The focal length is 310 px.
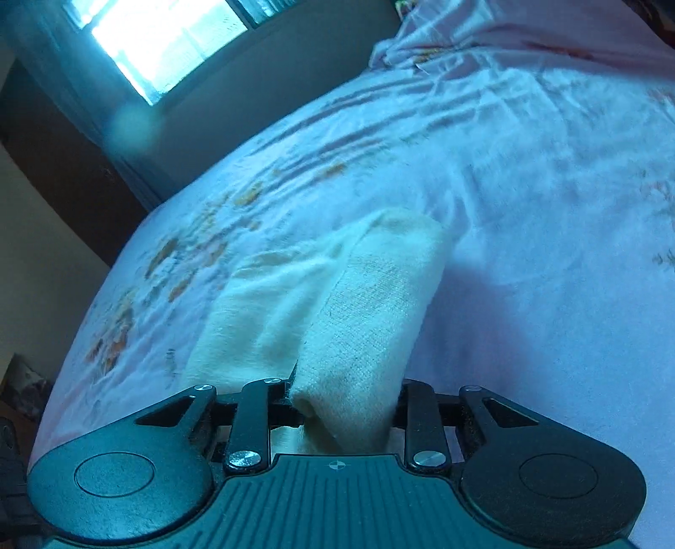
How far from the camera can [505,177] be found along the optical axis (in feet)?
0.74

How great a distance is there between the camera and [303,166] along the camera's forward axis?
0.48 meters

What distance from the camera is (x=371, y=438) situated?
0.311 ft

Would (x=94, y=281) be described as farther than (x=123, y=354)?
Yes

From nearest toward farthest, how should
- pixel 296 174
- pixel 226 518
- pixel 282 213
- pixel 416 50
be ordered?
pixel 226 518, pixel 282 213, pixel 296 174, pixel 416 50

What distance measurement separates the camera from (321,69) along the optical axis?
137.3 cm

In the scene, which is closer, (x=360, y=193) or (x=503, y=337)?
(x=503, y=337)

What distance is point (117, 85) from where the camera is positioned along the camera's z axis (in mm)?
1302

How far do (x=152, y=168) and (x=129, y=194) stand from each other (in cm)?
31.1

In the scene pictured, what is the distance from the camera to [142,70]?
4.525 feet

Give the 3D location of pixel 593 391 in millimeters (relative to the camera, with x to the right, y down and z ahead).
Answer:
(123, 48, 108)

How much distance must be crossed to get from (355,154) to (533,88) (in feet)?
0.89

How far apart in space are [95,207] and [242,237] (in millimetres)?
2342

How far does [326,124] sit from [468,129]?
37.7 centimetres

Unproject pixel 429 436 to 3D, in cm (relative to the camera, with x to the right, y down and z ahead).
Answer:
(2.1, 3.4, 6.6)

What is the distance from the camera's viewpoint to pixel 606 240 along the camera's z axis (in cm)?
14.8

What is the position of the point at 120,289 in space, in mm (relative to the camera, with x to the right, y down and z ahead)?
(-586, -5, 706)

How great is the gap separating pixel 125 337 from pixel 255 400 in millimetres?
513

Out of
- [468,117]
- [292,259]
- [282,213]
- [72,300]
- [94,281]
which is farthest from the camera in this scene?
[94,281]

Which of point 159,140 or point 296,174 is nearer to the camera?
point 296,174

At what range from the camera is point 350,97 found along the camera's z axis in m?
0.65

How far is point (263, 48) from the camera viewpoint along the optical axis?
129.9cm

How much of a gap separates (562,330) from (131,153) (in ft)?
7.29
